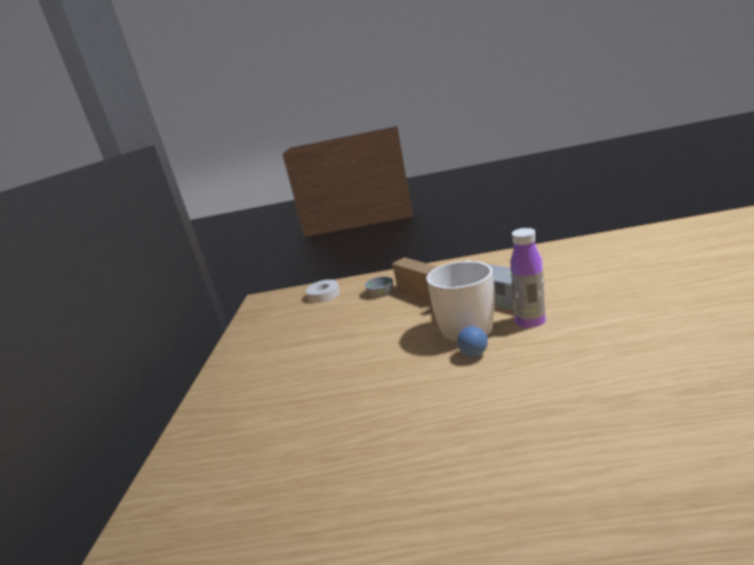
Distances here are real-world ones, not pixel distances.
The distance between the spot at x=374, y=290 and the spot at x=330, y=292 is 3.8in.
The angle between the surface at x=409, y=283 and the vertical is 0 degrees.
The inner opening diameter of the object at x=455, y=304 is 3.6in.
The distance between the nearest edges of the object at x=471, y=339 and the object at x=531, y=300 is 3.0in.
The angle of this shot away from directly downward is 67 degrees.
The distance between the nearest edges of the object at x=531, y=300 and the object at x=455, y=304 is 1.1in.
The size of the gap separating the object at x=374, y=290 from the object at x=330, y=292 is 2.5in.
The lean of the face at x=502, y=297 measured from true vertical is 0 degrees.
